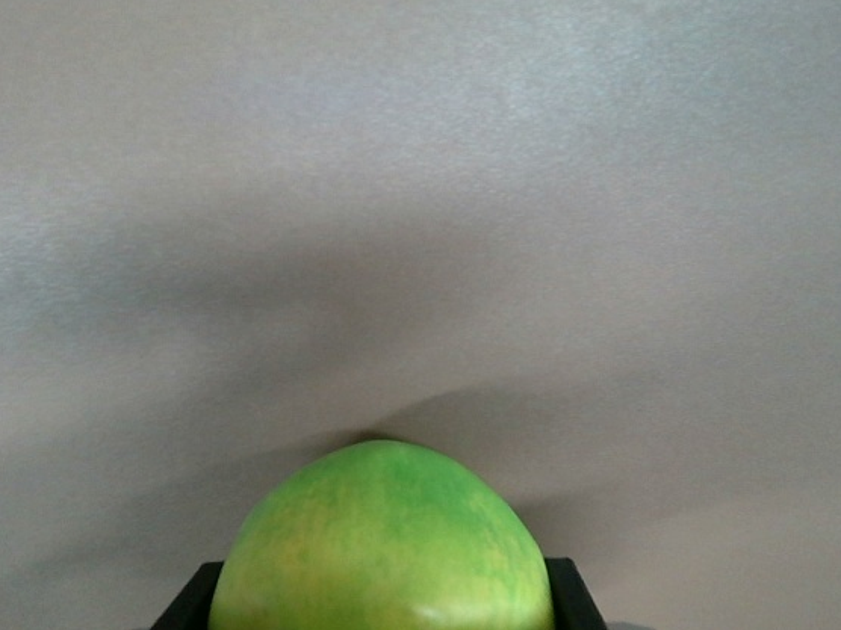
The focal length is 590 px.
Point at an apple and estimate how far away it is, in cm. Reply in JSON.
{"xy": [384, 596], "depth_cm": 10.9}
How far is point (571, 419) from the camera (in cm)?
17.0
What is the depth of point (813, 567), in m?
0.189
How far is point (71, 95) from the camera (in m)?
0.140
